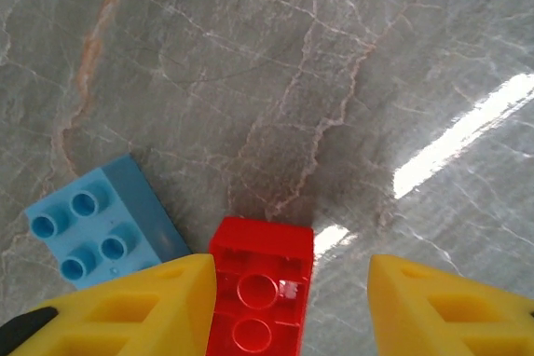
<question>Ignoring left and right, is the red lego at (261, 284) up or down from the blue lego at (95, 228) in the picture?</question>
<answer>Down</answer>
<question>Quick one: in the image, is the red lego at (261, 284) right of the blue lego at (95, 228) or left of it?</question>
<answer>Right</answer>
